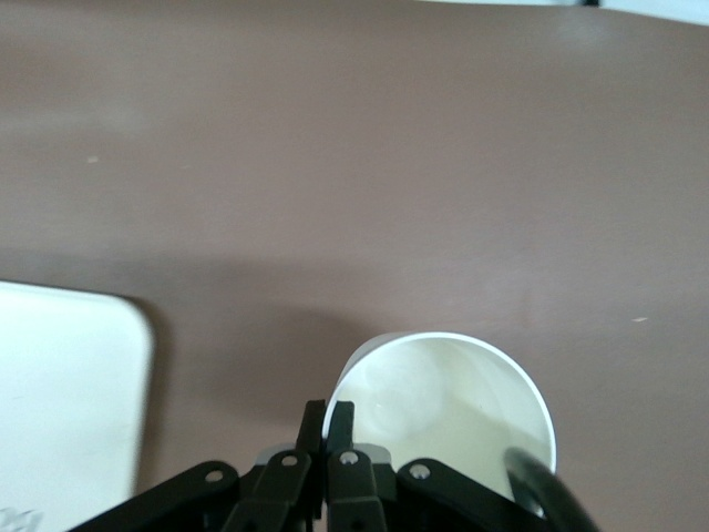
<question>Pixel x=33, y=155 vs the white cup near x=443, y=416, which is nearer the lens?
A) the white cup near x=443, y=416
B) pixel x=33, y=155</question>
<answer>A</answer>
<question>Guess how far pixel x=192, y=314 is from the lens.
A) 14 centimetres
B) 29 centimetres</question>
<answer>B</answer>
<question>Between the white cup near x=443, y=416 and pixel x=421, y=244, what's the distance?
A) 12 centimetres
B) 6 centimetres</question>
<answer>A</answer>
